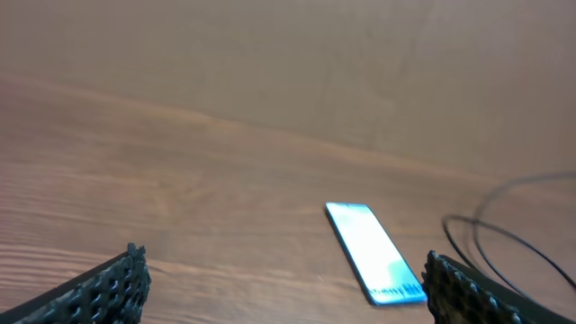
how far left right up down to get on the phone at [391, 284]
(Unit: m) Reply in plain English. I'd say 0.114 m to the right and 0.192 m down.
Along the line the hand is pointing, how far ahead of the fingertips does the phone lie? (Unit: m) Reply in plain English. The phone: 0.160 m.
